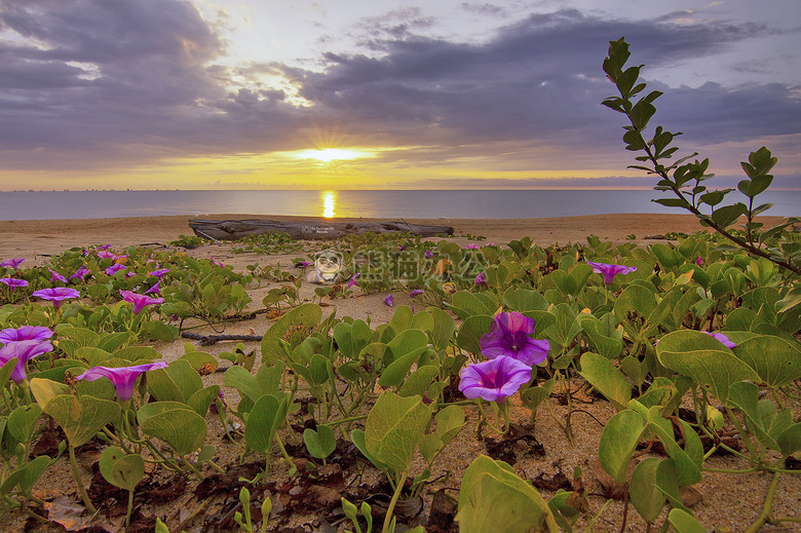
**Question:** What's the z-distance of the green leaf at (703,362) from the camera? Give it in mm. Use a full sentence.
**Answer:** In this image, the depth of the green leaf at (703,362) is roughly 330 mm.

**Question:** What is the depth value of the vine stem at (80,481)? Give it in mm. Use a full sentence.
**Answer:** Relative to the camera, the vine stem at (80,481) sits at a depth of 393 mm.

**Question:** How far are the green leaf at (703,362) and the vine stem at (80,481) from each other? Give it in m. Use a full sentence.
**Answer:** The segment joining the green leaf at (703,362) and the vine stem at (80,481) has a length of 0.450 m.

